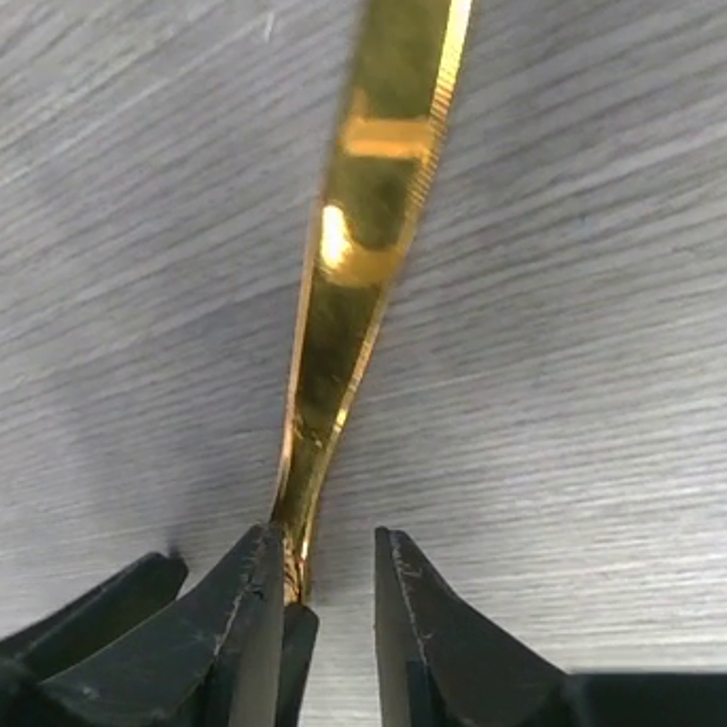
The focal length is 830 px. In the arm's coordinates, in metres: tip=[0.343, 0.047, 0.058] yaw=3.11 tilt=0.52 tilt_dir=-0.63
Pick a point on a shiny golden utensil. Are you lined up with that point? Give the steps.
Shiny golden utensil: pixel (410, 47)
Where the gripper would land: (414, 423)
Offset right in the picture ≈ -0.002 m
Offset up in the picture ≈ 0.077 m
Picture right, in the arm's axes = (cos(yaw), sin(yaw)) = (cos(3.11), sin(3.11)) = (-1.000, 0.032)
Picture up, in the arm's axes = (-sin(yaw), cos(yaw)) = (-0.032, -1.000)
Move = offset right × picture right + offset up × picture up = -0.002 × (-1.000, 0.032) + 0.077 × (-0.032, -1.000) = (0.000, -0.077) m
Goal = tip + move = (0.343, 0.047) + (0.000, -0.077) = (0.343, -0.030) m
Length of the move = √(0.000² + (-0.077)²) = 0.077 m
Lined up (within 0.02 m)? 0.077 ≥ 0.02, so no
